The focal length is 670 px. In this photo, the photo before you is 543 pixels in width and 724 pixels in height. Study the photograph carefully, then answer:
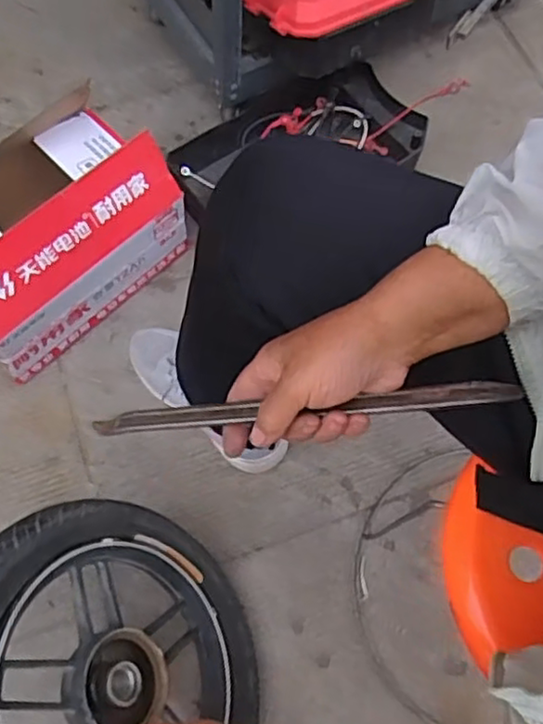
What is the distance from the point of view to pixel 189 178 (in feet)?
3.234

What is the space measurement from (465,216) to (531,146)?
0.169ft

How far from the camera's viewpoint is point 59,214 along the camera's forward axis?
772 mm

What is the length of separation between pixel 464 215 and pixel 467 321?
0.207 feet

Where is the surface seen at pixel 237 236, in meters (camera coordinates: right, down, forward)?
(-0.026, -0.093, 0.495)

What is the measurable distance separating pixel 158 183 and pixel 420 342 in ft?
1.730

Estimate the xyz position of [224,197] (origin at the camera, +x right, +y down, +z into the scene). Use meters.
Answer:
(-0.034, -0.119, 0.479)

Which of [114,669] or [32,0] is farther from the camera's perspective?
[32,0]

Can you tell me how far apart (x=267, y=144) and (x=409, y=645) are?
1.984ft

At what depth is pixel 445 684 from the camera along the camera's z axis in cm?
78.7

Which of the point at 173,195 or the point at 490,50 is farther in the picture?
the point at 490,50

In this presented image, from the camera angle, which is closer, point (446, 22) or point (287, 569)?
point (287, 569)

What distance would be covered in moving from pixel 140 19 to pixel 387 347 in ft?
3.271

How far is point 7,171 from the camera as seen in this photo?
2.733 feet

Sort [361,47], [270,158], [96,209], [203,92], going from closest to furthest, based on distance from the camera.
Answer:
[270,158] → [96,209] → [361,47] → [203,92]

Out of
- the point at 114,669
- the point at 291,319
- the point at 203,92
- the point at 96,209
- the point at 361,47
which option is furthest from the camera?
the point at 203,92

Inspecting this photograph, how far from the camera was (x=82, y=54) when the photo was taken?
43.56 inches

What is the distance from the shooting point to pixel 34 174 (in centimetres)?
85.0

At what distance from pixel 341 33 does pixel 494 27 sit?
17.94 inches

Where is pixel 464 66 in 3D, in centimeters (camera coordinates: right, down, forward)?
(32.7, -50.2, 113.3)

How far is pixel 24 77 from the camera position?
1.094 metres

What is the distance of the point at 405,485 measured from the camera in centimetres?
87.4

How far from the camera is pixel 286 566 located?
82.5 centimetres
